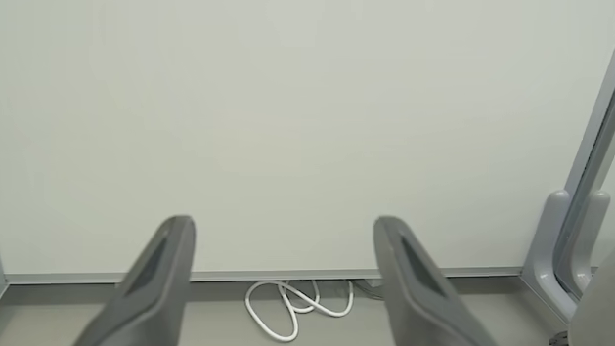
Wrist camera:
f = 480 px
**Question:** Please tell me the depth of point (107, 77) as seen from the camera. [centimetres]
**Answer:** 63.7 centimetres

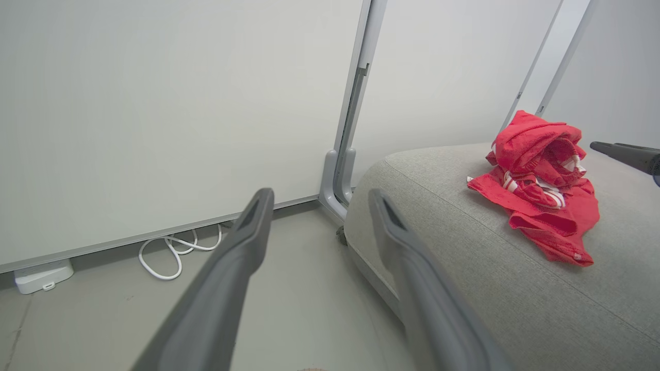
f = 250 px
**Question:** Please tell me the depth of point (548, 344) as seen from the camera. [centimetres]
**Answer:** 28.2 centimetres

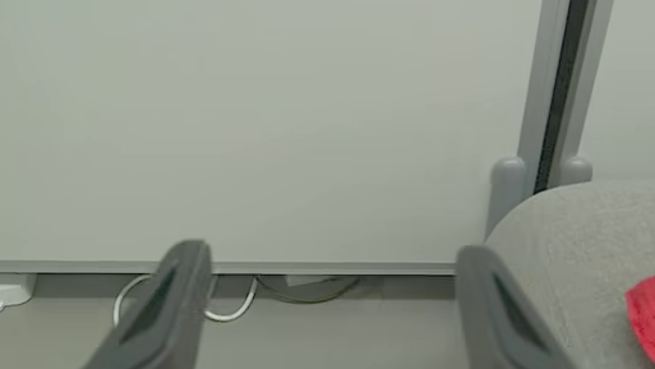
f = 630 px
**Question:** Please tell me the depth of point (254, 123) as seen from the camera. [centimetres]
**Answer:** 74.6 centimetres

